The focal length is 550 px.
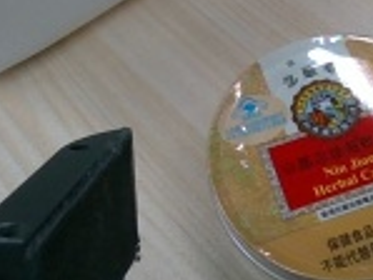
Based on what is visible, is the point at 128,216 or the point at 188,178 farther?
the point at 188,178

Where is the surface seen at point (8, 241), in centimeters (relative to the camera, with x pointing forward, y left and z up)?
(6.8, 2.0, -1.2)

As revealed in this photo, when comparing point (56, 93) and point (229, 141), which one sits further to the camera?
point (56, 93)

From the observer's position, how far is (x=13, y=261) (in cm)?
6.9

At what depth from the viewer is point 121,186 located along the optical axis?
9.4 centimetres

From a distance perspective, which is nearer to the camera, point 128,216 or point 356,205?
point 128,216

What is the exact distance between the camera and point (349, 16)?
0.592ft

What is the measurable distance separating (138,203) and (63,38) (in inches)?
2.77

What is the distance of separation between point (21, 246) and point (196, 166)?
103mm

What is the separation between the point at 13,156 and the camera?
0.602 ft

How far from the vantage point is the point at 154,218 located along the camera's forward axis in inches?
6.44

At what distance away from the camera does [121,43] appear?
195 mm

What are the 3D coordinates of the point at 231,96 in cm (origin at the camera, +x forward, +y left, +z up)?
(14.8, -1.3, 1.2)

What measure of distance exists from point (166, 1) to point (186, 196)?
2.99 inches

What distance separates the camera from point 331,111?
14.0 centimetres

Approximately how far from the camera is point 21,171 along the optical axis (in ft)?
0.591

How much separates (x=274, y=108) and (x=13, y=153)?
0.088m
